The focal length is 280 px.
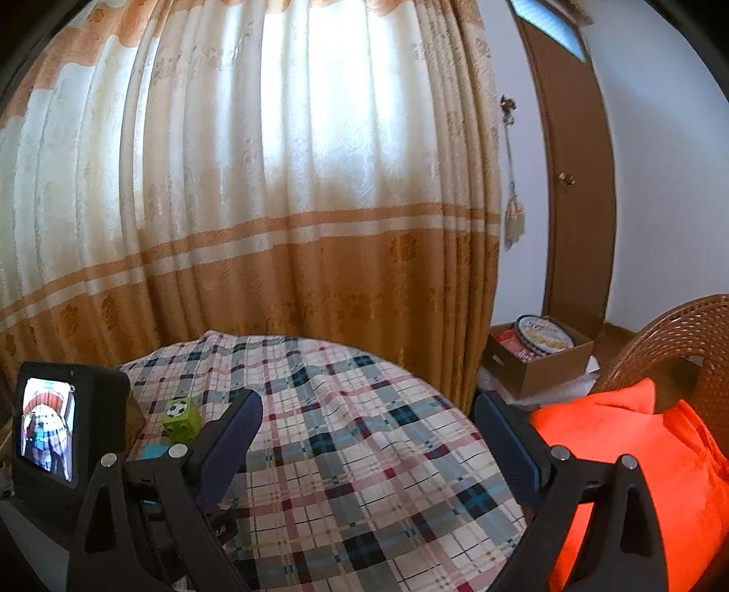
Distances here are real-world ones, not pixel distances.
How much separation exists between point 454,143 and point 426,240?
275mm

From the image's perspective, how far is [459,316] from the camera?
0.751 meters

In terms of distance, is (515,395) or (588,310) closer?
(515,395)

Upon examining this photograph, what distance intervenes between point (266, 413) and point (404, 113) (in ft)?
2.346

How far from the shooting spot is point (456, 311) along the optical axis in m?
0.743

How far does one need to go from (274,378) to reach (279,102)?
59.1cm

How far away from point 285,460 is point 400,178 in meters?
0.676

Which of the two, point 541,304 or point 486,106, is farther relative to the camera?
point 541,304

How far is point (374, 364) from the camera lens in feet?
1.085

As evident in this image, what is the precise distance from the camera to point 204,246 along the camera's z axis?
495 mm

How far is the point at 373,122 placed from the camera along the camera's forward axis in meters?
0.576

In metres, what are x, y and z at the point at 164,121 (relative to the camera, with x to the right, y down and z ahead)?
(-0.447, -0.423, 0.379)

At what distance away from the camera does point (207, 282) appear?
0.517 metres

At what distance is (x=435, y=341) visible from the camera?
0.752m

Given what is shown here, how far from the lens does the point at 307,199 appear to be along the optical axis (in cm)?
54.6

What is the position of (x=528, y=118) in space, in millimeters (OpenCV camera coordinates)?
(655, -799, 793)

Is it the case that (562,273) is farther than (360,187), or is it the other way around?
(562,273)
